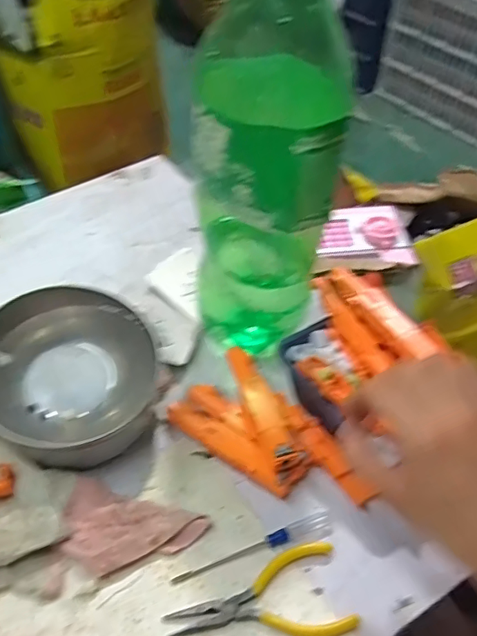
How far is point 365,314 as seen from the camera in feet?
1.45

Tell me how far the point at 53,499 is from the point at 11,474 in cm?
3.5

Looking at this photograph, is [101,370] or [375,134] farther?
[375,134]

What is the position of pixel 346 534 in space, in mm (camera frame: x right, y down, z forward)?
(82, 164, 389)

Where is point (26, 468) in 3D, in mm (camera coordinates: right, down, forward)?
(-157, 112, 383)

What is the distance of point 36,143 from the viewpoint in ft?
3.69

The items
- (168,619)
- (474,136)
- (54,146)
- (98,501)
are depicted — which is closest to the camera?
(168,619)

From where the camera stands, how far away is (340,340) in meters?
0.44

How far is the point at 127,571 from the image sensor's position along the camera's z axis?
14.29 inches

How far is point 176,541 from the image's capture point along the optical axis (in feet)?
1.22

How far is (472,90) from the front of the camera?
1.90 m

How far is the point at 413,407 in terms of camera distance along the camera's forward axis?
0.924ft

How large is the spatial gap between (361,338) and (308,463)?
0.11 m

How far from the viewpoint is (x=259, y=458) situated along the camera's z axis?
1.355 feet

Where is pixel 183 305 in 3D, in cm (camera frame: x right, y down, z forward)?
(-5.4, -0.8, 53.6)

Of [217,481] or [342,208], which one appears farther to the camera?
[342,208]

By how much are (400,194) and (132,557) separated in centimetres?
62.7

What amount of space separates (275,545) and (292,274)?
9.98 inches

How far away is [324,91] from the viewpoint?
35.6cm

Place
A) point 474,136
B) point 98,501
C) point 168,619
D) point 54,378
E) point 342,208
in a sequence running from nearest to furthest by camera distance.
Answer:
point 168,619 → point 98,501 → point 54,378 → point 342,208 → point 474,136

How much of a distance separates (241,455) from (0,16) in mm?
879

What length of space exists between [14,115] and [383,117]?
1468mm

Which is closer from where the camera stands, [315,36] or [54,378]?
[315,36]
